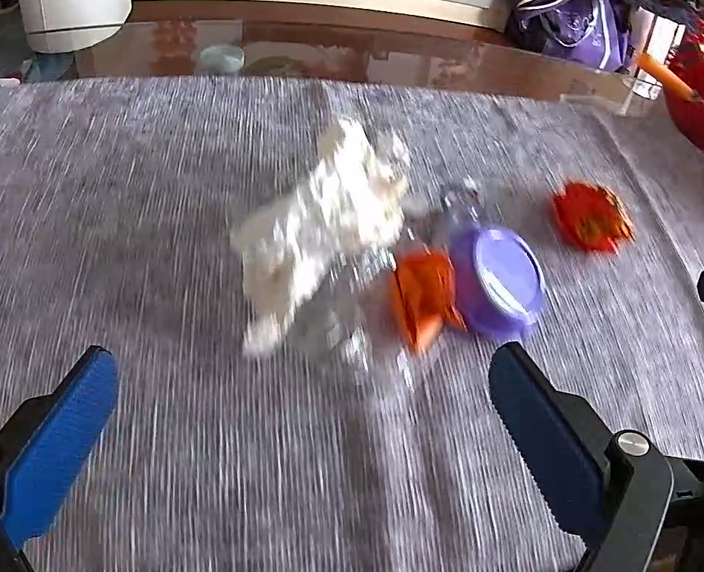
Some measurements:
- Locate a crumpled red wrapper with one point.
- x=592, y=218
- How far does pixel x=165, y=208 lie from the point of view of this shot? A rough figure will do.
- approx. 28 centimeters
- Point to a purple lid, then give the depth in centimeters.
- x=499, y=292, 26 centimeters
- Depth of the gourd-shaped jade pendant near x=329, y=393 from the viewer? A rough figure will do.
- I'd need a view that shows the gourd-shaped jade pendant, and this one doesn't.
